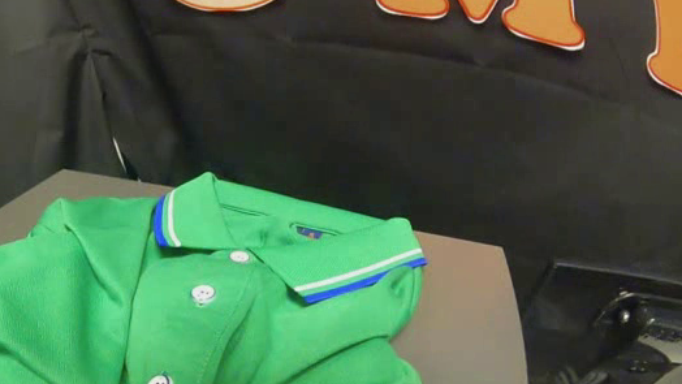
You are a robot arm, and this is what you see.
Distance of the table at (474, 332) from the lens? about 24.6 cm
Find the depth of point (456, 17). about 64.6 cm
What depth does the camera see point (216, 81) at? about 77.5 cm
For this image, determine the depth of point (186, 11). about 70.0 cm
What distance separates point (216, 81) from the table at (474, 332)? about 71.0 cm
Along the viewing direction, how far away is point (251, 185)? about 90.1 cm
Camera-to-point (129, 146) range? about 81.3 cm
